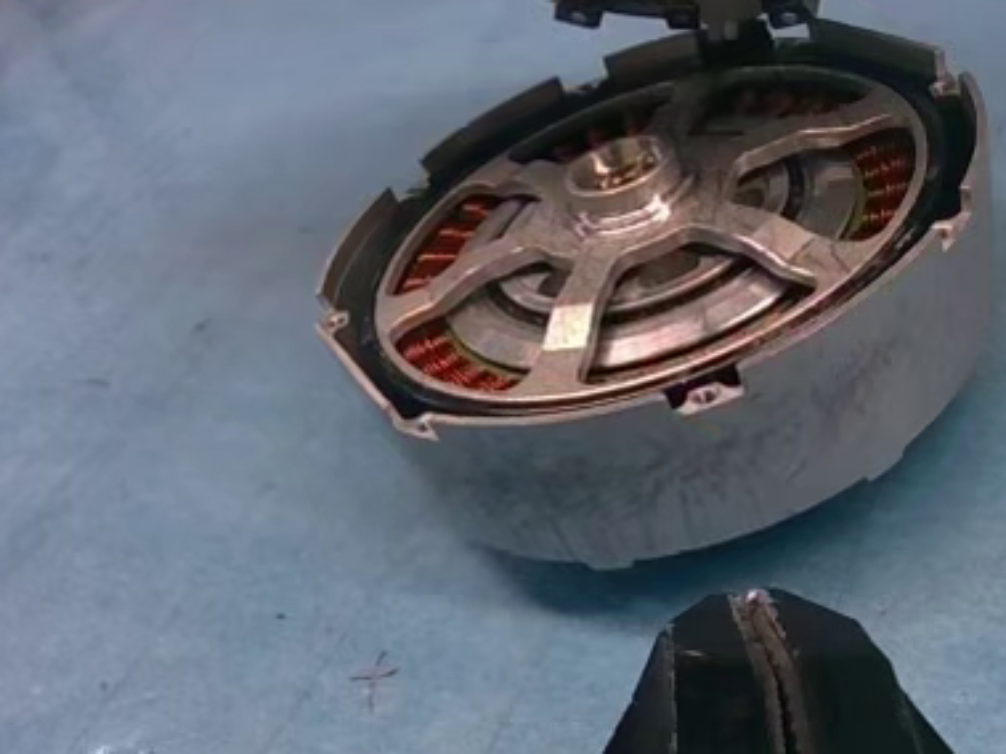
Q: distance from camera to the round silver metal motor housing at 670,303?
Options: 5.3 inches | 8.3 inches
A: 5.3 inches
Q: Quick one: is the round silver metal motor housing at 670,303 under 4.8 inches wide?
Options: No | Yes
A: Yes
